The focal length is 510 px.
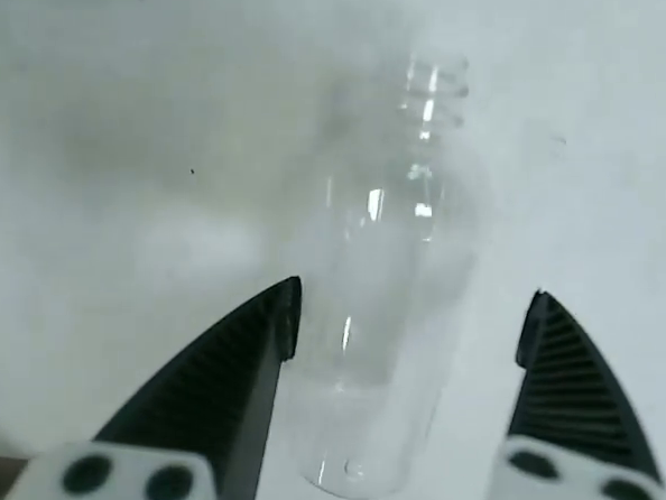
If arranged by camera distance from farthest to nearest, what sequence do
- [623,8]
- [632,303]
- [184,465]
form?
[632,303]
[623,8]
[184,465]

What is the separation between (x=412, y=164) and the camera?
0.463 ft

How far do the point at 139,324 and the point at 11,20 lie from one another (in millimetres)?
95

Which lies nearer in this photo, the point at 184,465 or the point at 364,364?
the point at 184,465

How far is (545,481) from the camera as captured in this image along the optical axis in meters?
0.074

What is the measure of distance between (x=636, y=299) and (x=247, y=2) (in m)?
0.143

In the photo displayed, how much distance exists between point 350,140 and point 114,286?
89 mm

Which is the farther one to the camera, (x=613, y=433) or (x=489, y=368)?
(x=489, y=368)

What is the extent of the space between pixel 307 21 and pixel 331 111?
0.075ft

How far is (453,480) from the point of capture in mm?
200

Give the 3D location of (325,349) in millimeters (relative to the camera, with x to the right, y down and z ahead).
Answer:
(-2, 33, 172)

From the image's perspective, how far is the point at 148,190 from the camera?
0.481 ft

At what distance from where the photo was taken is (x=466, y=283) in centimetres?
15.9

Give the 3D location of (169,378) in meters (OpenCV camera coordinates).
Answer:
(-0.031, 0.024, 0.097)

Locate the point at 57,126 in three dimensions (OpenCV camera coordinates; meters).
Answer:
(-0.076, -0.034, 0.139)

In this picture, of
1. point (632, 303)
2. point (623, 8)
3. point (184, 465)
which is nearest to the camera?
point (184, 465)

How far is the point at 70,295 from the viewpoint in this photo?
165 mm

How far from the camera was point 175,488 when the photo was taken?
75 mm

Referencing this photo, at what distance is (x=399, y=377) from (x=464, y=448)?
4.2 centimetres

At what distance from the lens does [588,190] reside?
0.471ft

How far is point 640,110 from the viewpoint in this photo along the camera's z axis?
13.3 cm

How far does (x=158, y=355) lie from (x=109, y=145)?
0.244 ft

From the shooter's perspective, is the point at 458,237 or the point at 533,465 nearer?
the point at 533,465
